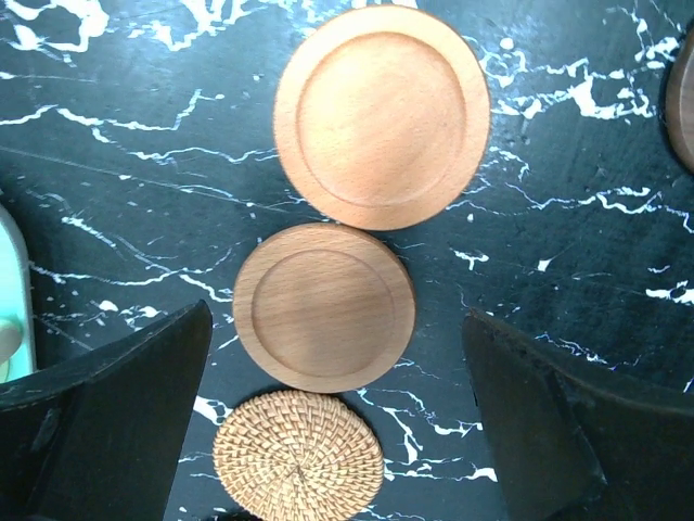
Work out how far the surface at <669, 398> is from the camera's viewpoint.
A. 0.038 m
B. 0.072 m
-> B
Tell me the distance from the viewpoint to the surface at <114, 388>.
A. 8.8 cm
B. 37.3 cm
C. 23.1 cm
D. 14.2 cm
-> A
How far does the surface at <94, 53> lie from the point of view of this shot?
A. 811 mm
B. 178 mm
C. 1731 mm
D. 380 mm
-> B
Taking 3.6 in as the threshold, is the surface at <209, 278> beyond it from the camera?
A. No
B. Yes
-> B
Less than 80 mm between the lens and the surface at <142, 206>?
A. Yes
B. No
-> B
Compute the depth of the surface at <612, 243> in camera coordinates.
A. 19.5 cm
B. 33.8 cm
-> A
